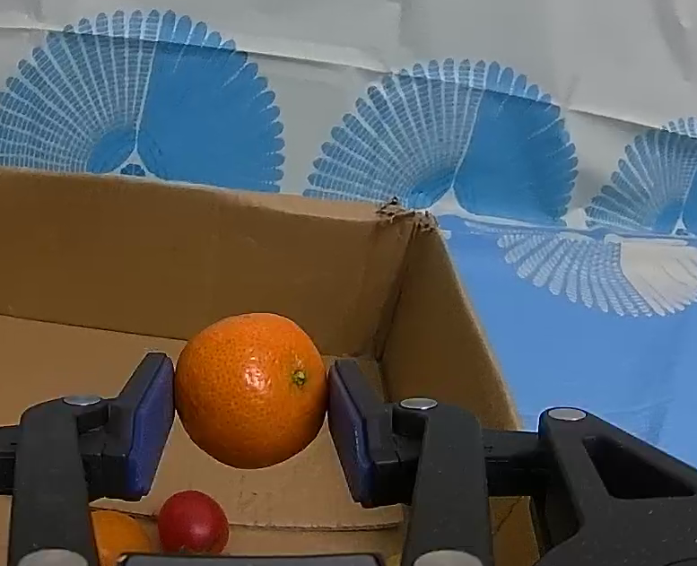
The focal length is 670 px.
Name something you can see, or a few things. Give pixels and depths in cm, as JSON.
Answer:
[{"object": "box", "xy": [169, 233], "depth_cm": 35.1}, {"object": "orange mandarin", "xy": [252, 390], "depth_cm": 12.6}]

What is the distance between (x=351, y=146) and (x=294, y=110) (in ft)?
0.20

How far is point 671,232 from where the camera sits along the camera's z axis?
2.312 ft

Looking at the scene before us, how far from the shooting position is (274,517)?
11.80 inches

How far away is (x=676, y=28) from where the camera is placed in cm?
61.5

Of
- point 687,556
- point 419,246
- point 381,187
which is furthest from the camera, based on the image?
point 381,187

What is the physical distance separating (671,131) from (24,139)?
0.65 m

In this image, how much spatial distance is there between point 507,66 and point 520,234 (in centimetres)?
15.8

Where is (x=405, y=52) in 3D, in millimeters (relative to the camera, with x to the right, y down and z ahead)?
(55, -205, 576)

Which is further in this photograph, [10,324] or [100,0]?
[100,0]

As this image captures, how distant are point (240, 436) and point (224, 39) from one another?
0.48 meters

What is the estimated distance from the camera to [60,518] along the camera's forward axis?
6.5 cm

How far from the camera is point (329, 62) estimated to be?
56.7cm

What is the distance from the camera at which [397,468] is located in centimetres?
9.7

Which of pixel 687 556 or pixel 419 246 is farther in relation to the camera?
pixel 419 246

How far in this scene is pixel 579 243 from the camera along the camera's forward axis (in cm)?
63.4

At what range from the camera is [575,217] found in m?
0.67

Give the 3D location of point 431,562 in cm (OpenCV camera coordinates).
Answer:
(0.9, 2.8, 6.3)
